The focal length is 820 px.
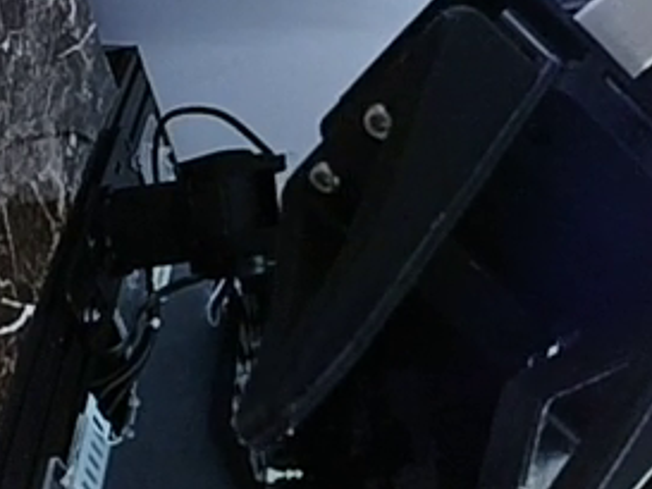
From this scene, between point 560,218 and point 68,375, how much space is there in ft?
1.40

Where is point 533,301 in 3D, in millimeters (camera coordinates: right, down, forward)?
(47, 13, 181)

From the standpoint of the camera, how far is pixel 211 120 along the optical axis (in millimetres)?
810

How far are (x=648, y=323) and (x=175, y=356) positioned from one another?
62.8 cm

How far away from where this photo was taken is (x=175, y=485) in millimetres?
691

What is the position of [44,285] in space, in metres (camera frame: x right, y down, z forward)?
(-0.180, 0.028, 0.506)

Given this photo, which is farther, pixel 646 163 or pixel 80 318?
pixel 80 318

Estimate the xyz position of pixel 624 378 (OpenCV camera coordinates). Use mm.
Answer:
(58, 27, 152)

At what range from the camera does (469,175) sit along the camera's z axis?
13.4 cm

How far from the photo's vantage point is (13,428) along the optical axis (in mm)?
441

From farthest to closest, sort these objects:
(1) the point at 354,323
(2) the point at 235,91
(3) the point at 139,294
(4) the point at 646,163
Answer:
1. (2) the point at 235,91
2. (3) the point at 139,294
3. (4) the point at 646,163
4. (1) the point at 354,323

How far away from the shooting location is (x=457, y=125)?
0.443 feet

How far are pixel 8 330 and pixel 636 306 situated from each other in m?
0.38

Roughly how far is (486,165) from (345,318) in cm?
3.6

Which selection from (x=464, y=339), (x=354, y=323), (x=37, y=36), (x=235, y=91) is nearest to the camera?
(x=354, y=323)

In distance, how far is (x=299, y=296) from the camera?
146mm

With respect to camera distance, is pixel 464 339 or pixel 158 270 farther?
pixel 158 270

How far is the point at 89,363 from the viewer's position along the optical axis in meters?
0.55

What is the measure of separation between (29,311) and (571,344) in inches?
15.13

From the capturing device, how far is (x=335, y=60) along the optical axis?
0.77 metres

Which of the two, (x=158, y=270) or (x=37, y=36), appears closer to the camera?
(x=37, y=36)

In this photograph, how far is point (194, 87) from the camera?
78.1cm
